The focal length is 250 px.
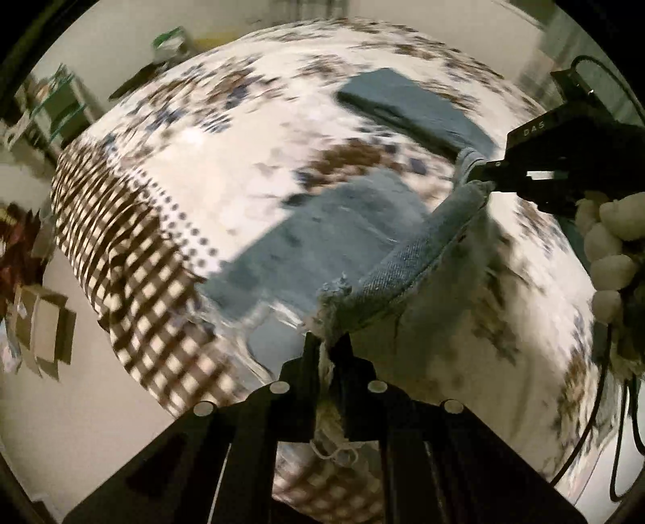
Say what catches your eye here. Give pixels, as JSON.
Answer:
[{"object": "bed", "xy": [250, 169]}]

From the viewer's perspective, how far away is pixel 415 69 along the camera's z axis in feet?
1.91

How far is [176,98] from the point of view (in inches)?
17.74

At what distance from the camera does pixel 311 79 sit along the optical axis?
1.540 ft
